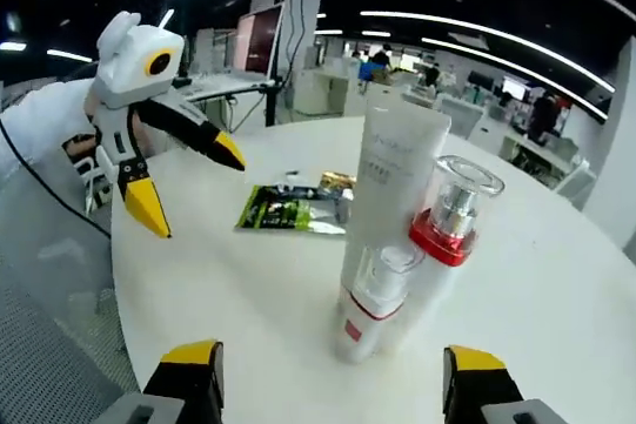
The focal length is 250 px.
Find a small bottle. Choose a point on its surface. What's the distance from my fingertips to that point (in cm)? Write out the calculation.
Where the fingertips would meet: pixel (355, 335), depth: about 12.8 cm
Small bottle: pixel (375, 297), depth: about 13.4 cm
Forward = object depth - fingertip depth = 13.4 - 12.8 = 0.6 cm
Right of the fingertips: about 1.1 cm
Down from the fingertips: about -2.0 cm
Total distance = sqrt(forward^2 + right^2 + down^2) = sqrt(0.6^2 + 1.1^2 + (-2.0)^2) = 2.4 cm
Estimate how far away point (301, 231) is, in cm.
31.5
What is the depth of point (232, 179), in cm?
40.0
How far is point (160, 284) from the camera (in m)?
0.22
